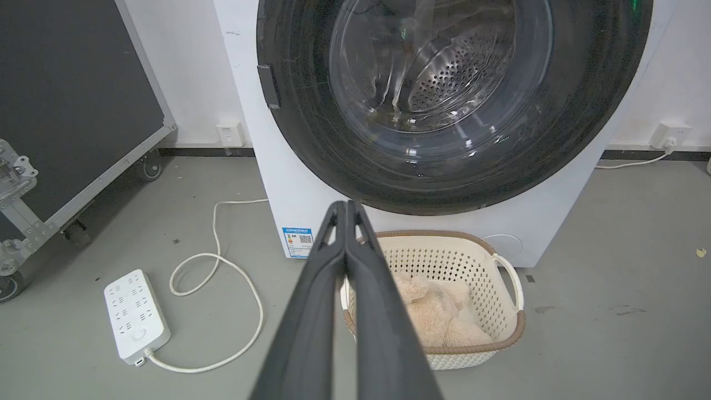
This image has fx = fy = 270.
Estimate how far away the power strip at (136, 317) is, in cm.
55.6
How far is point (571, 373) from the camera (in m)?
0.488
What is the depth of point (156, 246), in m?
0.792
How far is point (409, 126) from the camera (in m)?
0.482
